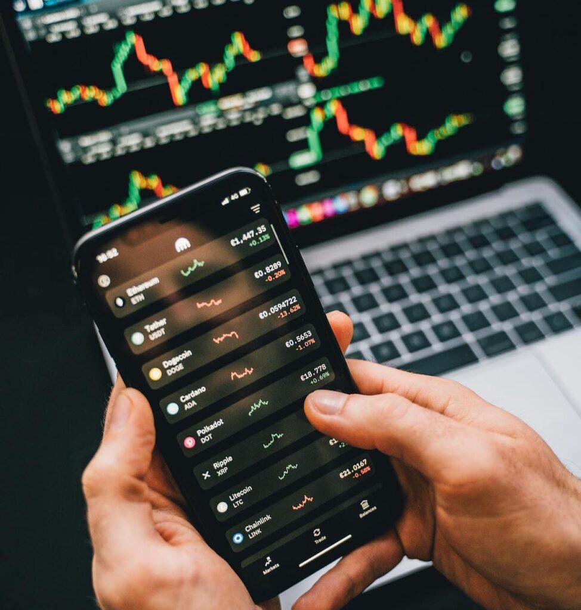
> To grasp the smartphone at x=235, y=376, what opening width is needed? Measure in centimetres. No need to be exact.
7 centimeters
> What's the biggest dimension of the smartphone at x=235, y=376? Measure in centimetres. No need to be exact.
14 centimeters
> Please report the distance between the lens and the smartphone at x=235, y=376. Measure in centimetres. No need to be exact.
33 centimeters
